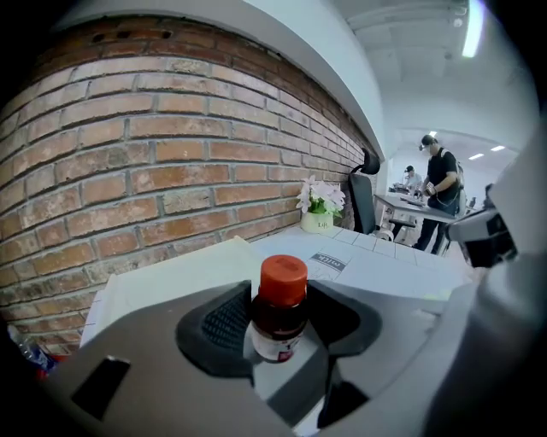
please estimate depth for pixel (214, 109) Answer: Looks like 9.8 in.
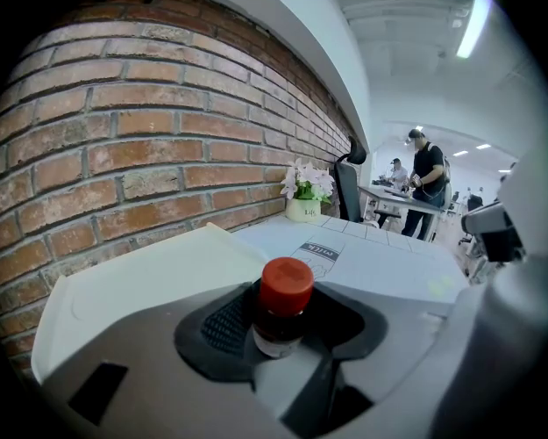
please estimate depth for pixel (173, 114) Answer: Looks like 7.2 in.
